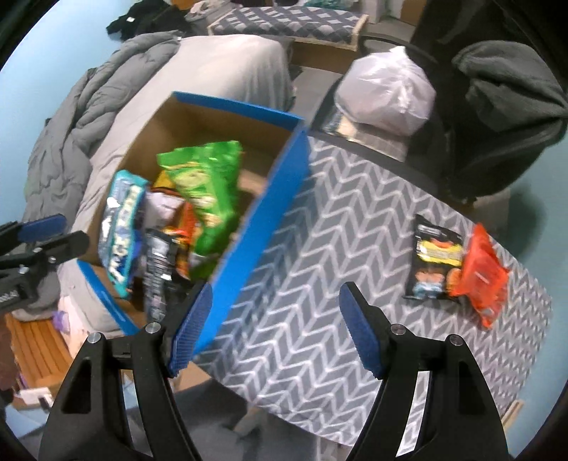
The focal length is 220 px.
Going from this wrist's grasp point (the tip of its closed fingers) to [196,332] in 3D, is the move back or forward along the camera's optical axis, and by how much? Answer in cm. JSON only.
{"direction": "back", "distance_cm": 4.0}

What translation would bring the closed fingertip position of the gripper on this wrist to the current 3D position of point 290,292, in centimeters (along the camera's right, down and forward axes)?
(1.8, 4.4, 14.2)

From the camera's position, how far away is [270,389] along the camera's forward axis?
0.795 ft

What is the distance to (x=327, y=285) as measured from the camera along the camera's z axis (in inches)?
10.42

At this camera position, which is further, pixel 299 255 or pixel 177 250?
pixel 299 255

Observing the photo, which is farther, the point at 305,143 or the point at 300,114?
the point at 300,114

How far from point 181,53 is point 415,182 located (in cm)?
137.2

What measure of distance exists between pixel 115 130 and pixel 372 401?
138.6 cm

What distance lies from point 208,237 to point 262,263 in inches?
4.39

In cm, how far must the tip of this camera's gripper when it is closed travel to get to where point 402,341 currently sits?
8.0

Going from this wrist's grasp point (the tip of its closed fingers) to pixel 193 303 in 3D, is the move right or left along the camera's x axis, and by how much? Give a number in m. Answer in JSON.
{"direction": "left", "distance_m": 0.039}

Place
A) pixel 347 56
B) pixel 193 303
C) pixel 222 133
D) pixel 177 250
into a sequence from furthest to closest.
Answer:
pixel 347 56, pixel 222 133, pixel 177 250, pixel 193 303

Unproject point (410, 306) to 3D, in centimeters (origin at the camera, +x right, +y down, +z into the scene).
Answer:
(17.9, 10.2, 23.6)

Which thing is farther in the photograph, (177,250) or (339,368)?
(339,368)

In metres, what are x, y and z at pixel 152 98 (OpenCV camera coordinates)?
(-0.608, -0.650, 0.818)

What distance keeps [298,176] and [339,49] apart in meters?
1.32

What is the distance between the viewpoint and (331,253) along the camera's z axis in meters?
0.27

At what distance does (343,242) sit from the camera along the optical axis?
0.896 ft

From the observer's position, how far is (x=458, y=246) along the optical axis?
0.21 meters

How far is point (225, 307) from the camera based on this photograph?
250mm

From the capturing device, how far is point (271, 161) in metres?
0.31

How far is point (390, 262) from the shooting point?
0.26 meters

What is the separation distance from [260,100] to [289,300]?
0.97 metres

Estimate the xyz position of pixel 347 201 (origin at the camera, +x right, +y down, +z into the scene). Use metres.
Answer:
(0.097, -0.038, 0.284)

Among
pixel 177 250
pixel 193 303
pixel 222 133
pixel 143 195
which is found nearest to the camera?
pixel 193 303

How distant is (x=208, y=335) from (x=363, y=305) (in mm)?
224

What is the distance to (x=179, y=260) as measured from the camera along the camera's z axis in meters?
0.17
